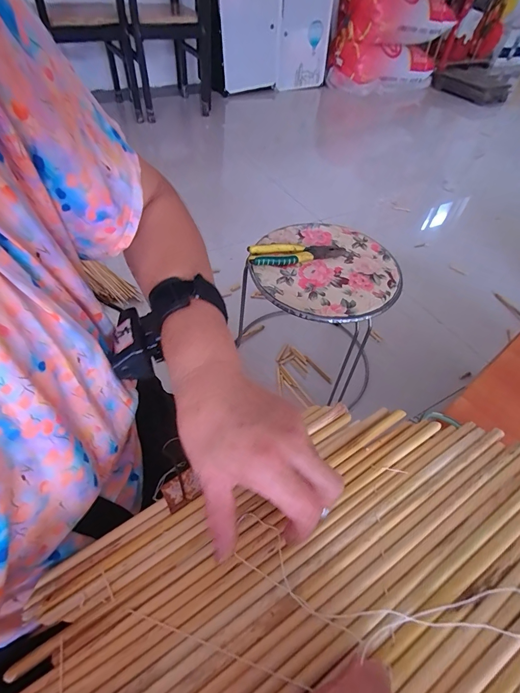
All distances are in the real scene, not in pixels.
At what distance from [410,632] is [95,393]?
0.270 meters

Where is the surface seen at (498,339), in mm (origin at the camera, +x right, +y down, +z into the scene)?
(693, -21, 988)

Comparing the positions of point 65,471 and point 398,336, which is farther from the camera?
point 398,336

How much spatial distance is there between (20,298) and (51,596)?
210mm

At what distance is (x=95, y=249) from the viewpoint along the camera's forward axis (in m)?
0.291

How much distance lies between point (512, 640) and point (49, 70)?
17.39 inches

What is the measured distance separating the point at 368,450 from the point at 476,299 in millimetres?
1072

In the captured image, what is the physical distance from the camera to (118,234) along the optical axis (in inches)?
10.95

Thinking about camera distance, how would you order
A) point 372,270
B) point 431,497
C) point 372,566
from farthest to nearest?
point 372,270, point 431,497, point 372,566

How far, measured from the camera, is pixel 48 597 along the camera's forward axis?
242 millimetres

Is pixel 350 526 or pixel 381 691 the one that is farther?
pixel 350 526

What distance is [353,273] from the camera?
643mm

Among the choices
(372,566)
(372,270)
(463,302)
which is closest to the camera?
(372,566)

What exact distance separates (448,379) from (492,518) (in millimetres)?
704

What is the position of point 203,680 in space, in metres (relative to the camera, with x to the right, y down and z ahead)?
(-0.033, 0.196, 0.200)

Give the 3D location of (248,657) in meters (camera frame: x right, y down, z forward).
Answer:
(-0.007, 0.186, 0.203)

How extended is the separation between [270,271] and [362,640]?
536mm

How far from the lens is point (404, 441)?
11.83 inches

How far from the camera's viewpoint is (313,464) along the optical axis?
0.227 m

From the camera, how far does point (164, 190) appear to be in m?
0.335

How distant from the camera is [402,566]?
0.765 feet

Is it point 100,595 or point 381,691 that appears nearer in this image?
point 381,691

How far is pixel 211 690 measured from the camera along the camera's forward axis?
7.72 inches
